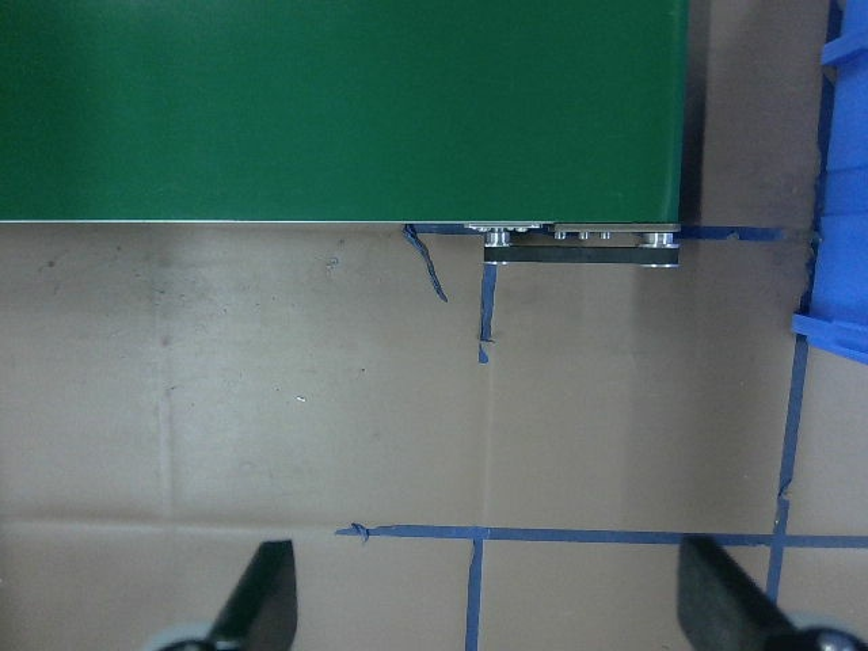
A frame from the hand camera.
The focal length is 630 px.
Query: Across and up/down, how far is the blue bin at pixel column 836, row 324 from where the TCP is pointing? I need it in m. Use signs: + is right and down.
Result: [+0.250, -0.030]
Query: Give the along-axis distance from the fingertip plane to the blue bin. I need it in m.
Result: 0.260
